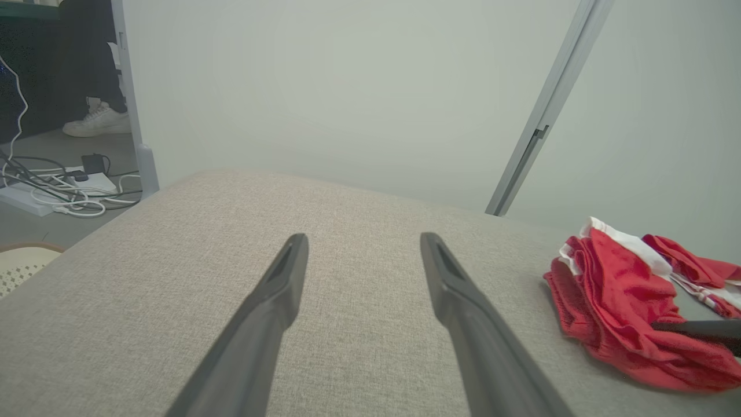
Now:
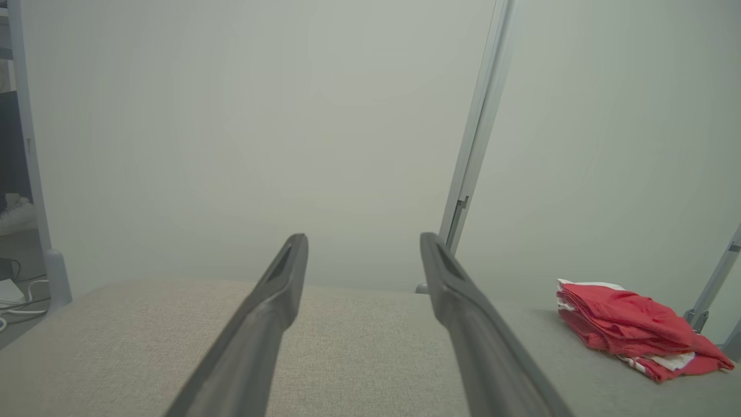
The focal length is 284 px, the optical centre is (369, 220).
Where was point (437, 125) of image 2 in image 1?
[530, 39]
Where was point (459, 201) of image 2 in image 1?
[537, 131]
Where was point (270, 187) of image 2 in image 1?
[343, 97]
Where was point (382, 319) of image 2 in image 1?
[457, 224]
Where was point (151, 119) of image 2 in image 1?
[235, 14]
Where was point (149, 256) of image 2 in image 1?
[228, 157]
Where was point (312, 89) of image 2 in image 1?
out of view
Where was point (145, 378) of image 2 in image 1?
[262, 234]
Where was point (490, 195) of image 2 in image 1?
[572, 127]
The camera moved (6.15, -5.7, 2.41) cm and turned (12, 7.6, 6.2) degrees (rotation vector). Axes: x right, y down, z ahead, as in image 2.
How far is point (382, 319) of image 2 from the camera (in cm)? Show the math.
Same point in image 1: (457, 224)
Lens distortion: small
With the camera's turn undone = (457, 224) rotated by (-12, -7.6, -6.2) degrees = (422, 276)
Shift in y = 276 − 319 = -43 px
Pixels from centre = 276 − 220 = 56 px
Depth = (focal length × move down − pixels from centre × move ahead) ÷ shift = (284 × (-5.7) − 56 × 2.41) ÷ (-43) = (-1618.8 − 134.96) ÷ (-43) = -1753.76 ÷ (-43) = 40.8 cm
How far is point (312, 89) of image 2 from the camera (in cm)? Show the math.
Same point in image 1: out of view, so can't triangulate
Estimated depth ≈ 61.0 cm
